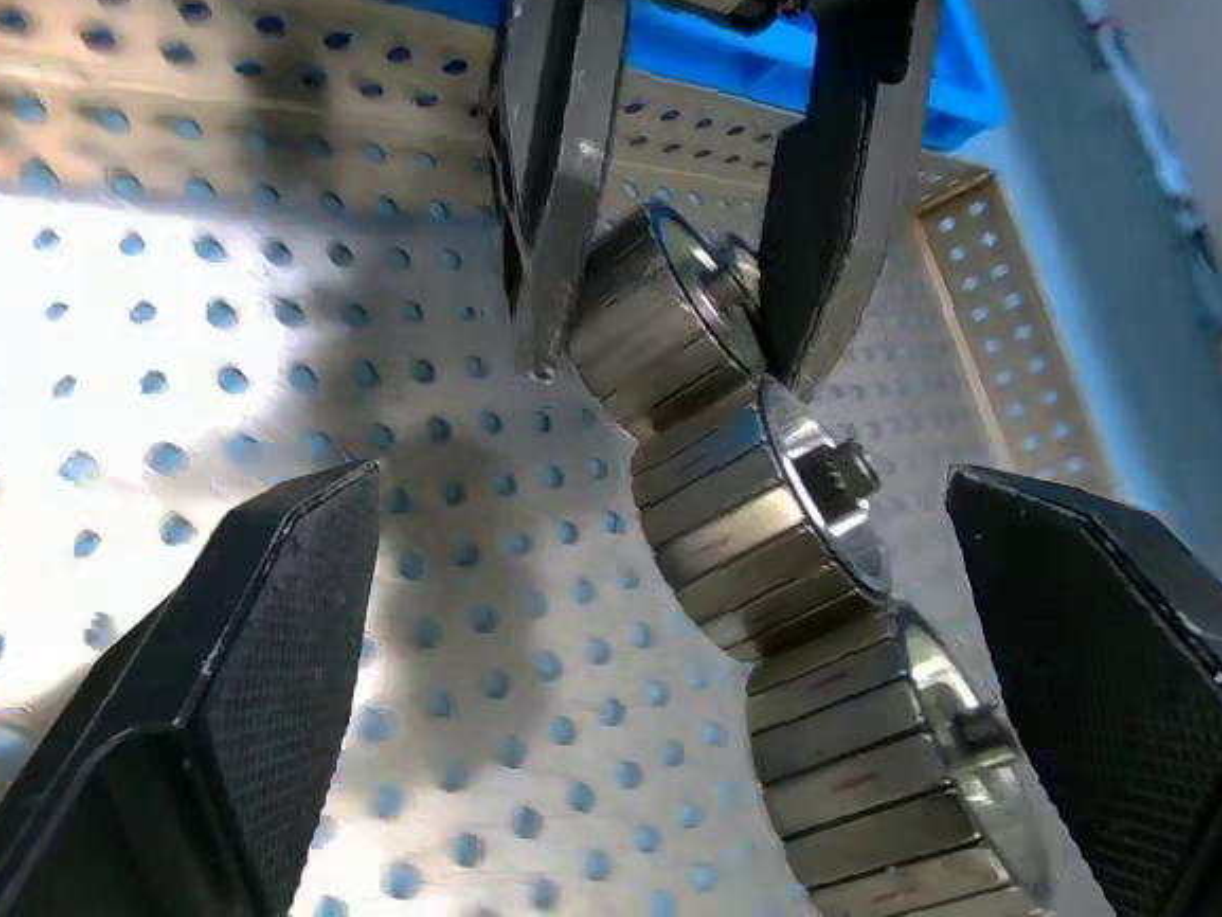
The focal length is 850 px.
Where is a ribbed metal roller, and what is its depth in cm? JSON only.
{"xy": [663, 346], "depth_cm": 12.2}
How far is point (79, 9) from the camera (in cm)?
14.4
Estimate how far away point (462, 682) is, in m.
0.164
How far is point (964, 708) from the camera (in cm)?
10.8
